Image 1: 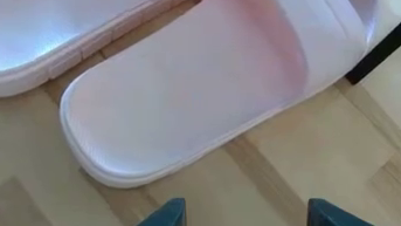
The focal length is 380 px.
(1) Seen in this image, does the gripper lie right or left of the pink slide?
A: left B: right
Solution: A
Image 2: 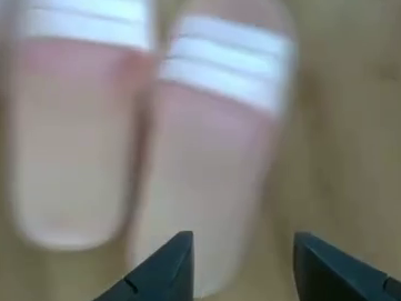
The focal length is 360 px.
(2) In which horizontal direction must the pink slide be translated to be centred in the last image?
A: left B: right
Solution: B
